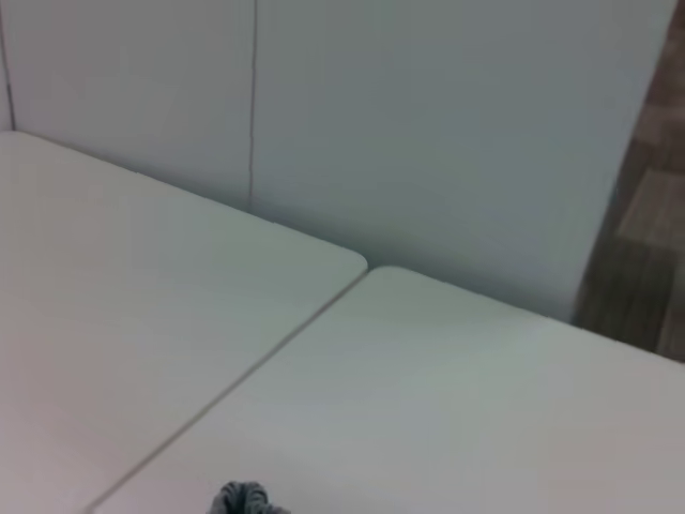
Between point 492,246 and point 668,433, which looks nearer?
point 668,433

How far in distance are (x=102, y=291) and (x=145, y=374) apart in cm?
13.0

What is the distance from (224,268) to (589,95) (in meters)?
0.373

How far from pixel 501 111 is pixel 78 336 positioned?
1.375ft

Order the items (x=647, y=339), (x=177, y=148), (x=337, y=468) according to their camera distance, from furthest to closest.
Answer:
1. (x=647, y=339)
2. (x=177, y=148)
3. (x=337, y=468)

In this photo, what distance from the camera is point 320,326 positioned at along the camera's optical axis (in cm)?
58.7

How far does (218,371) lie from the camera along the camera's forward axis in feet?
1.711

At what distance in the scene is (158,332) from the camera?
1.837 ft

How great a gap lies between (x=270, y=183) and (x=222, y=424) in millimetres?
356

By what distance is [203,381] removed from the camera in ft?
1.674

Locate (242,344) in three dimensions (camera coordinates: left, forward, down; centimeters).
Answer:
(7.9, 55.4, 7.2)

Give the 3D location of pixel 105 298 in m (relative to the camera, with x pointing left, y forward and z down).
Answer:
(0.210, 0.598, 0.035)

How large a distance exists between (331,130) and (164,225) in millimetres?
213

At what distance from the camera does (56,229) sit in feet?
2.298

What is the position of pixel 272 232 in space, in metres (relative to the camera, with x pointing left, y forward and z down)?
(0.071, 0.732, -0.030)

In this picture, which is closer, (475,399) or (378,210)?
(475,399)

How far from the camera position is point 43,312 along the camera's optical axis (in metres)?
0.574

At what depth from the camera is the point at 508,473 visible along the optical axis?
1.483 feet

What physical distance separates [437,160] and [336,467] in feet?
1.081

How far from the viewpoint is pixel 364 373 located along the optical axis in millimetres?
535

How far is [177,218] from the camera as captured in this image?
0.743 m

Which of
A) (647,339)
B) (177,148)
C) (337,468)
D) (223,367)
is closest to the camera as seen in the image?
(337,468)

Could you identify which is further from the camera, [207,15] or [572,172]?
[207,15]
